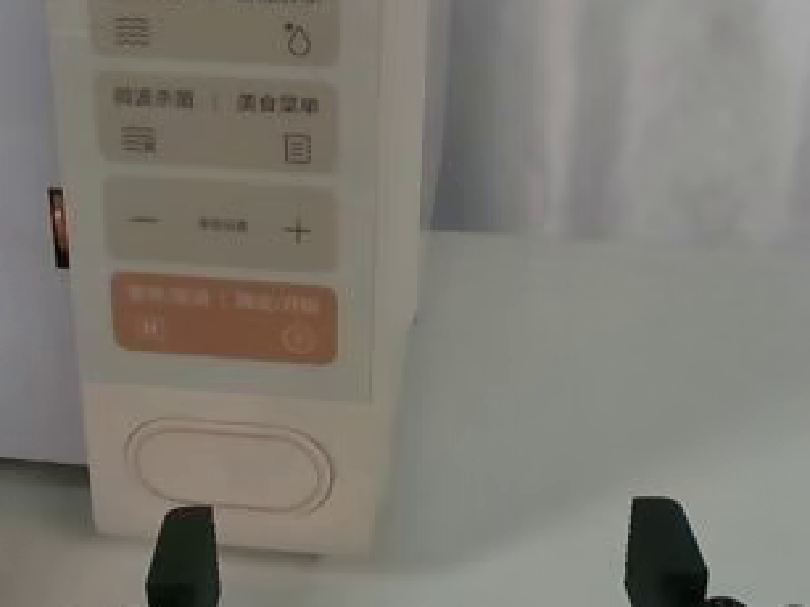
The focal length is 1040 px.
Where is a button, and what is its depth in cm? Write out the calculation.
Position in the image: (191, 460)
Endpoints: (126, 457), (331, 474)
Size in the image = √((331 − 126)² + (474 − 457)²) = 206 px
Actual size ≈ 5.7 cm
Distance from the camera = focal length × actual size ÷ size in the image = 1040 × 5.7 ÷ 206 = 28.8 cm
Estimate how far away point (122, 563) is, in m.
0.306
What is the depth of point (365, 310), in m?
0.263
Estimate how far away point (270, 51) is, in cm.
24.1
